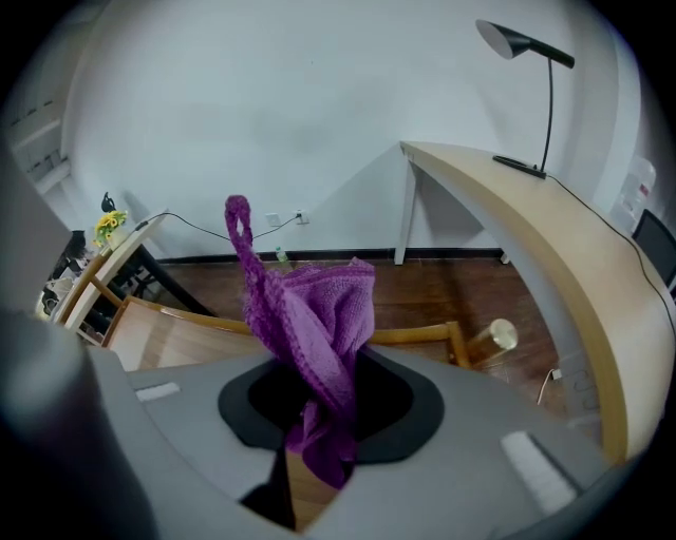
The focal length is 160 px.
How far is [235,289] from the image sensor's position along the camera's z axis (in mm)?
1127

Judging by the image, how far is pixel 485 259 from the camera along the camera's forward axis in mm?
960

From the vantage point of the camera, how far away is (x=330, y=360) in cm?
7.2

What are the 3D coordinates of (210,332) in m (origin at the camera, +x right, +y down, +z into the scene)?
(-0.164, 0.089, 0.162)

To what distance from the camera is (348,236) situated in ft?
3.36

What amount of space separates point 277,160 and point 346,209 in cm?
46.6

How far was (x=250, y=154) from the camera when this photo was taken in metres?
0.69

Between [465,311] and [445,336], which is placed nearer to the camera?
[445,336]

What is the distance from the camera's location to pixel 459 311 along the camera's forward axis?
0.76 meters

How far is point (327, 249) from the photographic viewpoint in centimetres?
112.3

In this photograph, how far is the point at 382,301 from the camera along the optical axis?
2.964 ft

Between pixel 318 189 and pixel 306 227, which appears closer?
pixel 318 189

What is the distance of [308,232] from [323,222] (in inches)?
5.37

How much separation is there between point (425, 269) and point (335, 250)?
0.64m

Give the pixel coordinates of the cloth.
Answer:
(311, 311)

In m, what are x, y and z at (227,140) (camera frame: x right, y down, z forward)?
(-0.604, -0.677, 0.628)

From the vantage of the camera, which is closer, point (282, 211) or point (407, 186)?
point (407, 186)

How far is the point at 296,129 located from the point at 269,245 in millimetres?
817
